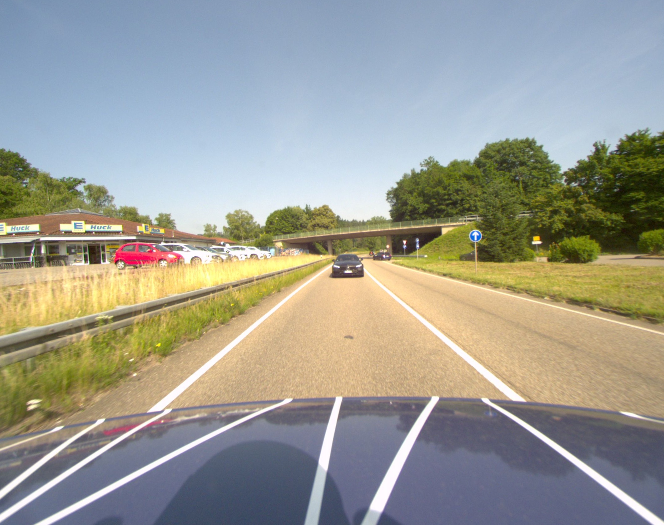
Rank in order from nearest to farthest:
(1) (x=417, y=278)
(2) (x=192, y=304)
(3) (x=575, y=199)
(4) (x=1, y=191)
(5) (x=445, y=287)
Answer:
(2) (x=192, y=304) < (5) (x=445, y=287) < (1) (x=417, y=278) < (3) (x=575, y=199) < (4) (x=1, y=191)

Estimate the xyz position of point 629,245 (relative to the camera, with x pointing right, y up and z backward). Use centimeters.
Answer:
(3658, 210, -3382)

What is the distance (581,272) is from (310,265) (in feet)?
59.3

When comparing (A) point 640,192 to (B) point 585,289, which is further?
(A) point 640,192

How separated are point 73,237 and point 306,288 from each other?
95.2 feet

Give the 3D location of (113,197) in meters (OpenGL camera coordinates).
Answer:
(-53.15, 15.96, -70.68)

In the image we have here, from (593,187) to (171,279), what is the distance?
45780 millimetres

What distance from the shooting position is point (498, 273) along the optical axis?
1533cm

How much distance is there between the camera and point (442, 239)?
4720 cm

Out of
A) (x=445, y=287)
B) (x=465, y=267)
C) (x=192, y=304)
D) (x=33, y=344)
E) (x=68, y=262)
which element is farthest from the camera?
(x=68, y=262)

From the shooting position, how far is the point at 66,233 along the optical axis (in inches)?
1145

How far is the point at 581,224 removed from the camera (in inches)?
1375

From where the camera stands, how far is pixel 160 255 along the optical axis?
16.1 meters

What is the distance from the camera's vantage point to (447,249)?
44552 mm

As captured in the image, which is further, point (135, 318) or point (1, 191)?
point (1, 191)

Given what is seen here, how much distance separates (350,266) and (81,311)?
14243 mm

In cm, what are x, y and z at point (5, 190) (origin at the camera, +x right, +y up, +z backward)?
(-6619, 1470, -5931)

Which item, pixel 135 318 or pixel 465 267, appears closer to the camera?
pixel 135 318

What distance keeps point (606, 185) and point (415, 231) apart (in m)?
28.5

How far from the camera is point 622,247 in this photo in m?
34.3

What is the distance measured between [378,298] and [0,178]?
8957 cm

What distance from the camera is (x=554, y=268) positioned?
16513mm

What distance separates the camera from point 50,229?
3069cm
